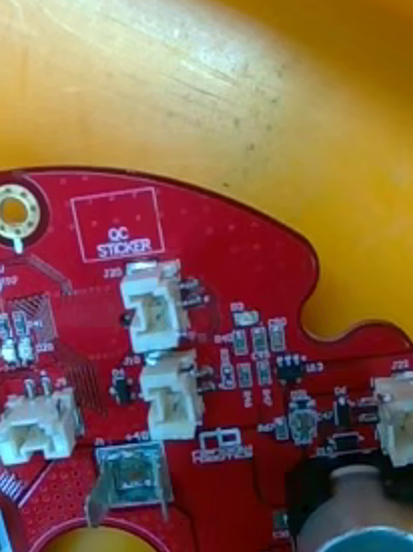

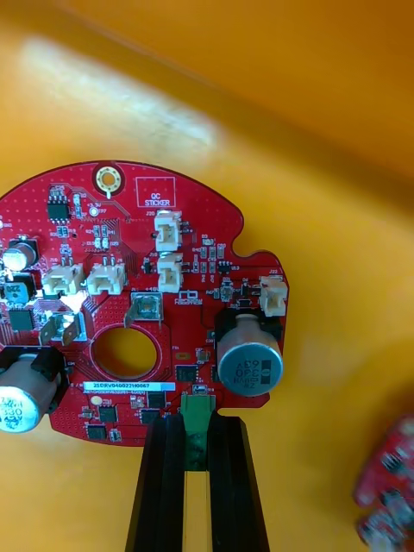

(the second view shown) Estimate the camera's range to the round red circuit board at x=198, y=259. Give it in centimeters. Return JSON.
{"result_cm": 9.4}
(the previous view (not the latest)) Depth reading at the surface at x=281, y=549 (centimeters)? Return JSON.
{"result_cm": 9.9}
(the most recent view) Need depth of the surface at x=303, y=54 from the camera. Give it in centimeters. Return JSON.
{"result_cm": 9.2}
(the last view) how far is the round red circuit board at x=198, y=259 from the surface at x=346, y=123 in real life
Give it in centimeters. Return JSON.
{"result_cm": 5.7}
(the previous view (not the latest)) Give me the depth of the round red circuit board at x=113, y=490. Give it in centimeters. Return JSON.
{"result_cm": 9.7}
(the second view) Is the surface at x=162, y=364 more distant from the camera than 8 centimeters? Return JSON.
{"result": true}
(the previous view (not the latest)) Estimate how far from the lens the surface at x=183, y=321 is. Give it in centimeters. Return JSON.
{"result_cm": 8.7}
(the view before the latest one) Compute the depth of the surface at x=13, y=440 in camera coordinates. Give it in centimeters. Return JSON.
{"result_cm": 8.8}
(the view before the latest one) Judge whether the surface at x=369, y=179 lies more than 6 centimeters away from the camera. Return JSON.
{"result": true}
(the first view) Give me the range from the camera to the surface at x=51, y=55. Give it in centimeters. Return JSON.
{"result_cm": 10.1}
